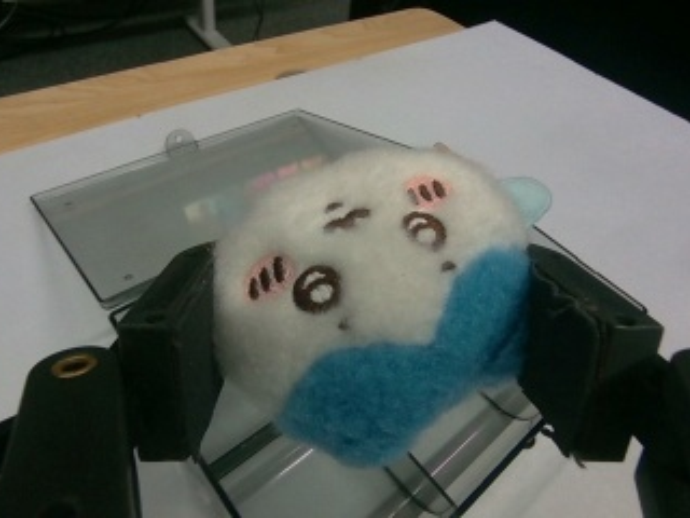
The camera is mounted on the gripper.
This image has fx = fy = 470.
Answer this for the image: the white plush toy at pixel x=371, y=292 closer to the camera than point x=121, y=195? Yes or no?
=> Yes
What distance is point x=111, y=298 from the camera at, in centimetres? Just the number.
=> 17.0
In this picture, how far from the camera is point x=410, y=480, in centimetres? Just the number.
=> 18.4
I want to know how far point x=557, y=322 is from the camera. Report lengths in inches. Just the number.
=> 2.9
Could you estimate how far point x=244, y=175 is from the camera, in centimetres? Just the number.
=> 28.8
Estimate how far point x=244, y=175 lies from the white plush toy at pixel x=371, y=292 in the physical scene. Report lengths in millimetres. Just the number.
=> 237
